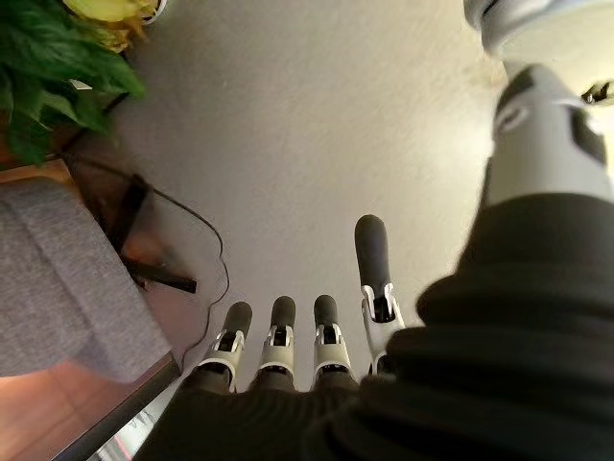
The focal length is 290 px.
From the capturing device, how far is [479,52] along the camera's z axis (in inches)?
13.57

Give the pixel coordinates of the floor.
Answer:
[317,135]
